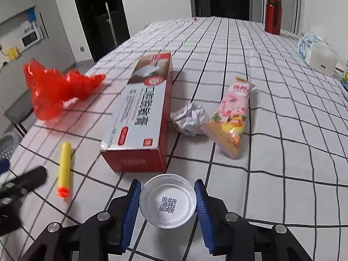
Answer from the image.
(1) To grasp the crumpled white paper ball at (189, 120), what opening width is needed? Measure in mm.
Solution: approximately 37 mm
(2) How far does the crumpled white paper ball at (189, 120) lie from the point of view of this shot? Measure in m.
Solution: approximately 0.162 m
